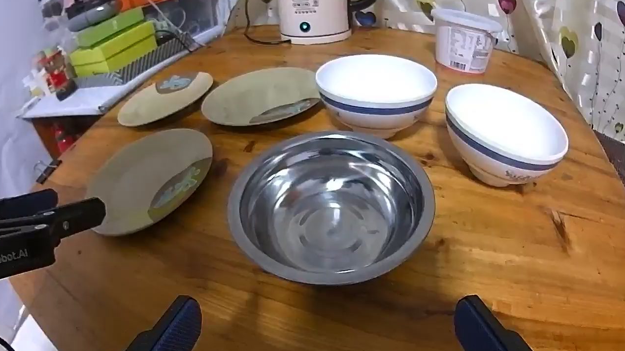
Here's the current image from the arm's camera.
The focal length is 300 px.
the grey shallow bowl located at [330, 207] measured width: 126 millimeters
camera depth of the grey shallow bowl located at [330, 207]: 225 millimeters
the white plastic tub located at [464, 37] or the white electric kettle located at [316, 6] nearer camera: the white plastic tub
